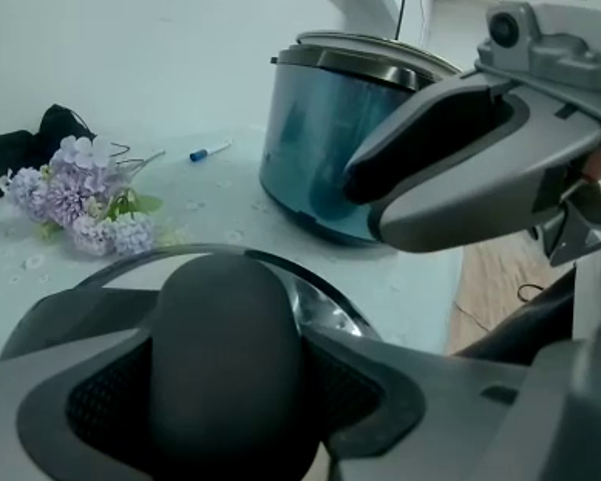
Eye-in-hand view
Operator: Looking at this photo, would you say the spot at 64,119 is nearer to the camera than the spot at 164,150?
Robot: yes
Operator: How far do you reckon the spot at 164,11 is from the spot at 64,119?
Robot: around 350 millimeters
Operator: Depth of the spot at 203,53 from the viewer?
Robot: around 466 millimeters
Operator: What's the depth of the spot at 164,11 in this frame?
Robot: around 315 millimeters
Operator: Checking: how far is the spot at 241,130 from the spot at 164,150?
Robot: around 283 millimeters
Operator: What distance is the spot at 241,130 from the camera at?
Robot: around 620 millimeters
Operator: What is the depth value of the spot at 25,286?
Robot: around 114 millimeters
